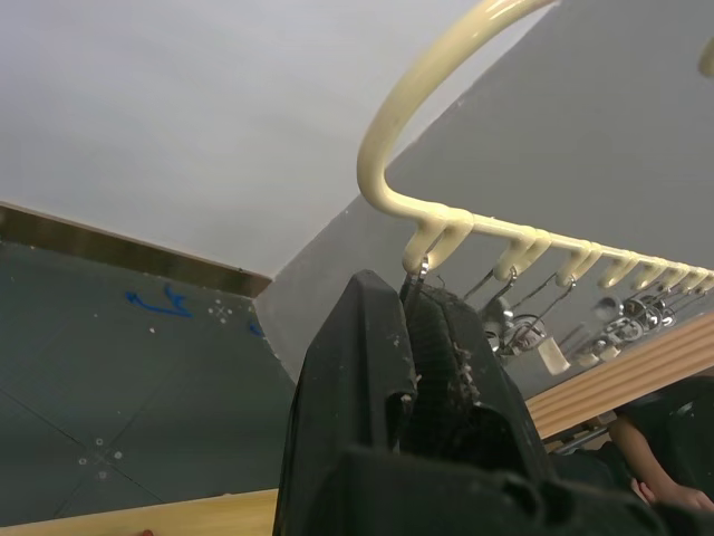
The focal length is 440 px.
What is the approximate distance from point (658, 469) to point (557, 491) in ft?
3.85

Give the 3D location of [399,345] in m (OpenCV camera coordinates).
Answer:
(0.007, 0.012, 0.068)

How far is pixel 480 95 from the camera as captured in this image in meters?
0.91

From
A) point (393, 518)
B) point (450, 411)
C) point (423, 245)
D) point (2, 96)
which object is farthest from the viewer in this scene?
point (2, 96)

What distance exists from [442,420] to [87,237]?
1.04 metres

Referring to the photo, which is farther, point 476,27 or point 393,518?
point 476,27

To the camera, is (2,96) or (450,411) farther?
(2,96)

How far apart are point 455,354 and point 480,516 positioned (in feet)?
0.09

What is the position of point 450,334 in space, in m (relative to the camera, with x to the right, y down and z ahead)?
(0.016, 0.011, 0.073)

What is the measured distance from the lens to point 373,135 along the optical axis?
0.07 meters

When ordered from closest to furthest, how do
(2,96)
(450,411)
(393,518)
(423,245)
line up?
(393,518), (450,411), (423,245), (2,96)

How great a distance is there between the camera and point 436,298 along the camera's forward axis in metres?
0.08

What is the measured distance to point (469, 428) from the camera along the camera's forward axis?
0.208ft

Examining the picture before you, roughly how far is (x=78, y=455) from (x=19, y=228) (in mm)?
450

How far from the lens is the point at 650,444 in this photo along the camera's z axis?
3.110 feet

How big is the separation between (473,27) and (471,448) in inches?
2.50

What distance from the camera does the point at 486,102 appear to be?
0.90 m

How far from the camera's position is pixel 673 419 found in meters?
0.93

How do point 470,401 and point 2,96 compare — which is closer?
point 470,401

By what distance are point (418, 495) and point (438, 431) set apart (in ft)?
0.07

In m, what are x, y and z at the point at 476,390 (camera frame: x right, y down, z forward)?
(0.018, 0.018, 0.064)

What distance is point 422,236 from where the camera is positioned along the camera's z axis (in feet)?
0.30

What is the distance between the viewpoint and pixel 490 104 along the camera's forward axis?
89.5 centimetres
